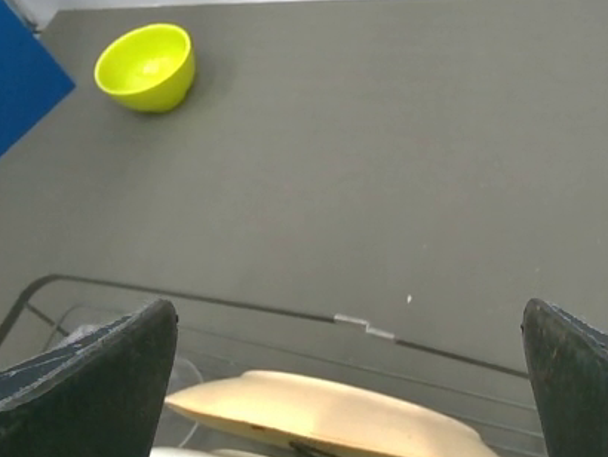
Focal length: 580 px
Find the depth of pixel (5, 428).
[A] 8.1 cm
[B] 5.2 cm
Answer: [A]
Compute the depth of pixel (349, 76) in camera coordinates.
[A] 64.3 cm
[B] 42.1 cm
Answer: [A]
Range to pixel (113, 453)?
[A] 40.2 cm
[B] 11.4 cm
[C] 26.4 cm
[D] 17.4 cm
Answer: [B]
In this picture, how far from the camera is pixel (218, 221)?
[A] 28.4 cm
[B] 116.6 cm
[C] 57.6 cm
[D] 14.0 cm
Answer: [C]
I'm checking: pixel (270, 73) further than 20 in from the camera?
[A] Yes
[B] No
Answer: [A]
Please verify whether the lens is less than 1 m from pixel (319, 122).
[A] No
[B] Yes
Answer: [B]
